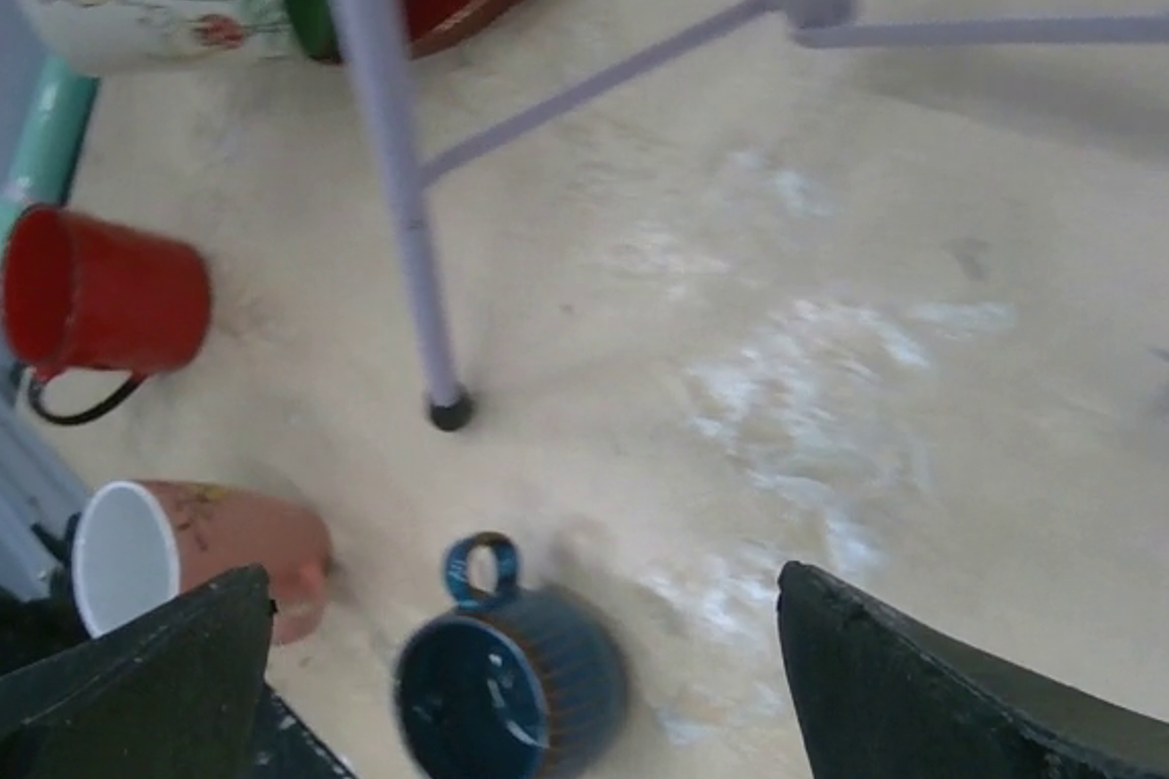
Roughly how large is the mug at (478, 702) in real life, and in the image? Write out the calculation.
Physical span ≈ 9.2 cm
Endpoints: (418, 768), (571, 602)
Apparent span = √((571 − 418)² + (768 − 602)²) = 226 px
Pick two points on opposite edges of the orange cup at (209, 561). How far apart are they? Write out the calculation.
Physical span ≈ 11.9 cm
Endpoints: (74, 555), (327, 567)
Apparent span = √((327 − 74)² + (567 − 555)²) = 253 px
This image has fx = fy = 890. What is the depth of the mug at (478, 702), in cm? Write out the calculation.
Depth = focal length × physical span ÷ apparent span = 890 × 9.2 ÷ 226 = 36.2 cm
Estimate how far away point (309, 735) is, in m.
0.480
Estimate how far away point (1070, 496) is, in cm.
27.8
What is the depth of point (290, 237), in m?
0.486
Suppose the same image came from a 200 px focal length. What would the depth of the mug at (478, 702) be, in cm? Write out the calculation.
Depth = focal length × physical span ÷ apparent span = 200 × 9.2 ÷ 226 = 8.1 cm
